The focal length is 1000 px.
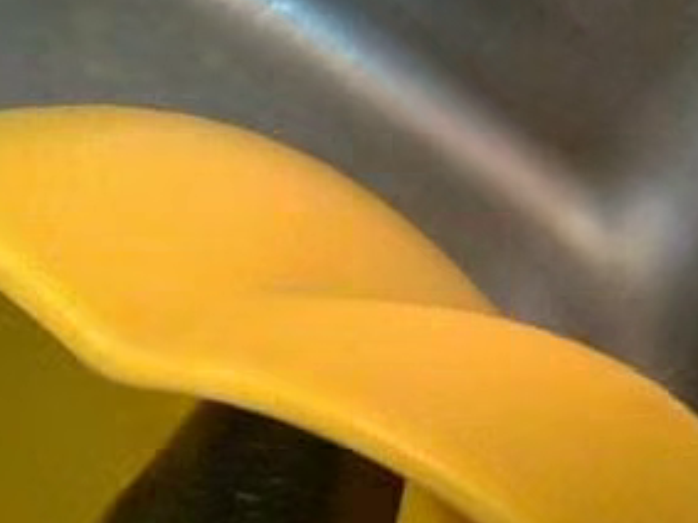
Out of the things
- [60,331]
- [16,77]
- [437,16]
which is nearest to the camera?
[60,331]

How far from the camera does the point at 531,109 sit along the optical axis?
0.361 metres

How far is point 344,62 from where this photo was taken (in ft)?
1.202

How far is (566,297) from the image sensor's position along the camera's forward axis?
0.359m

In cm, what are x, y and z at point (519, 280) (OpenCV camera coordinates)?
(6.3, 0.7, 35.9)

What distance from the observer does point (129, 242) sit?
7.6 centimetres

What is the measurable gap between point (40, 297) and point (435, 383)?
26 millimetres

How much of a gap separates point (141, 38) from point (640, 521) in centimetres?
30.4

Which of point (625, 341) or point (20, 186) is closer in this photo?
point (20, 186)

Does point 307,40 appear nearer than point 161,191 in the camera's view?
No

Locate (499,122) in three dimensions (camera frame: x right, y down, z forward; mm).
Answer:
(57, -52, 367)

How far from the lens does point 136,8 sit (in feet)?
1.143

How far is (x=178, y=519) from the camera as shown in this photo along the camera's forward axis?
6.5cm

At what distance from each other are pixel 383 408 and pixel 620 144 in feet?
1.008

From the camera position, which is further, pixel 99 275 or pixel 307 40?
pixel 307 40

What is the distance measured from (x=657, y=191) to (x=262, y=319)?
301 millimetres

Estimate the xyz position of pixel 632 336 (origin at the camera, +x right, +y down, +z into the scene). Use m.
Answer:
(0.102, 0.027, 0.347)

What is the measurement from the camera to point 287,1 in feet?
1.192

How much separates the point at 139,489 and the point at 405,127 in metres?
0.310

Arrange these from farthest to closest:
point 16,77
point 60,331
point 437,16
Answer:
point 437,16 → point 16,77 → point 60,331

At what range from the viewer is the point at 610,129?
35.0 centimetres

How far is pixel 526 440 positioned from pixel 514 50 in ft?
0.990

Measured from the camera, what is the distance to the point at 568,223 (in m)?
0.367
